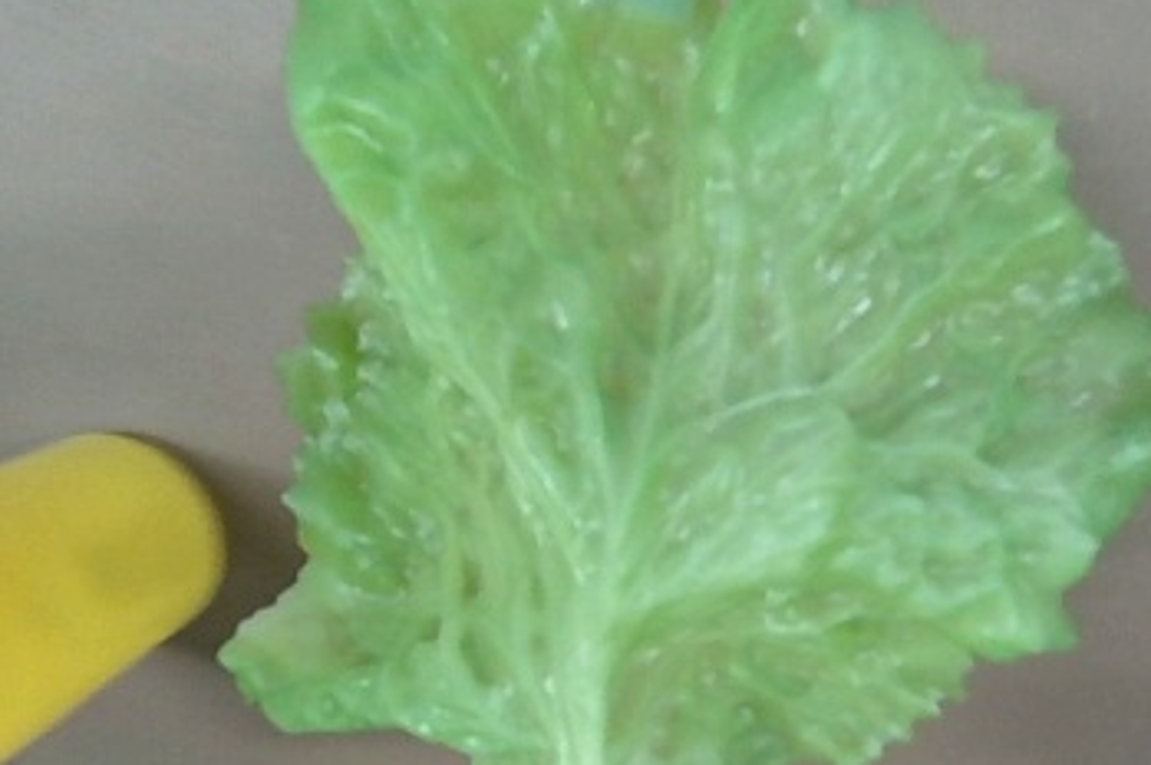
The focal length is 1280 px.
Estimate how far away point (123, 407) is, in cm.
27.2
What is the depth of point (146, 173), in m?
0.25
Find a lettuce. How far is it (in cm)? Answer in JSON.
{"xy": [733, 394], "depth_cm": 15.7}
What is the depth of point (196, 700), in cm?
29.5
